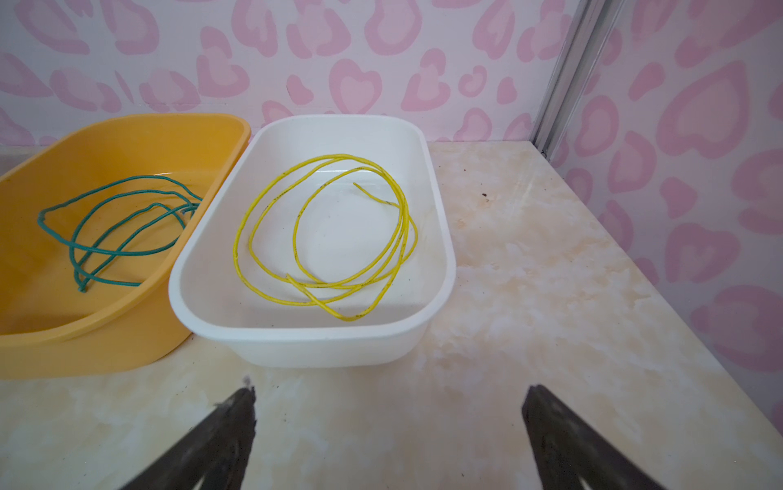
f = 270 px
### Which direction, right or left, would a robot push the orange tub at (69, 332) to get it to the white tub at (278, 335)? Format: JSON
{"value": "right"}

### Moving forward 2.1 inches, would the gripper's fingertips go farther than the orange tub at (69, 332)? Format: JSON
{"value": true}

### After a forward step of 4 inches, would the gripper's fingertips sit beyond the white tub at (278, 335)? Format: JSON
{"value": true}

